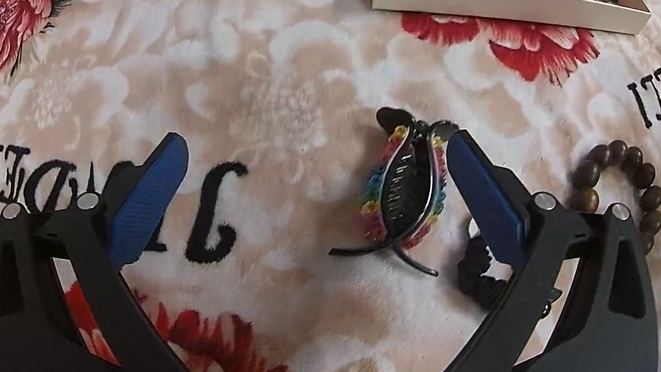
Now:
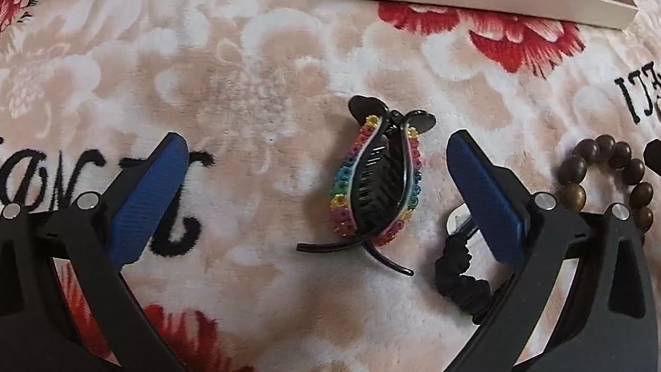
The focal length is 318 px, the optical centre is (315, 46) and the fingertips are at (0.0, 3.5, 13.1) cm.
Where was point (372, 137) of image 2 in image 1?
[401, 146]
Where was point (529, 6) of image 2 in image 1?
[545, 15]
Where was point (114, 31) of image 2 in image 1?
[141, 44]
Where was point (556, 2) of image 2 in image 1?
[571, 10]
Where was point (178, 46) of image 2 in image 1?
[207, 59]
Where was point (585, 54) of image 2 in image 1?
[599, 60]
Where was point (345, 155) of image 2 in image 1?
[375, 164]
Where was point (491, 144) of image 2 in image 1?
[508, 151]
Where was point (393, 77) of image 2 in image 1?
[417, 87]
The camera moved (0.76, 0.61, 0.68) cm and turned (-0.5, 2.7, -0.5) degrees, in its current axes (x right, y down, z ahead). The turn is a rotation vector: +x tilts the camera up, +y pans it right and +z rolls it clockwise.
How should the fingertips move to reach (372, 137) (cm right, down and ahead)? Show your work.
Match in image 1: (401, 146)
Lens distortion: too large to triangulate
Depth by eye ≈ 14.1 cm
Right of the camera ≈ 2.7 cm
Down from the camera ≈ 4.2 cm
Offset = (right, down, depth) - fingertips = (2.7, 4.2, 14.1) - (0.0, 3.5, 13.1) = (2.7, 0.7, 1.0) cm
Between the fingers? maybe
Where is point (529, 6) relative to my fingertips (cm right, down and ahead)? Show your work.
Match in image 1: (545, 15)
Lens distortion: too large to triangulate
Depth by eye ≈ 21.8 cm
Right of the camera ≈ 17.7 cm
Down from the camera ≈ -3.3 cm
Offset = (right, down, depth) - fingertips = (17.7, -3.3, 21.8) - (0.0, 3.5, 13.1) = (17.7, -6.8, 8.7) cm
Between the fingers? no
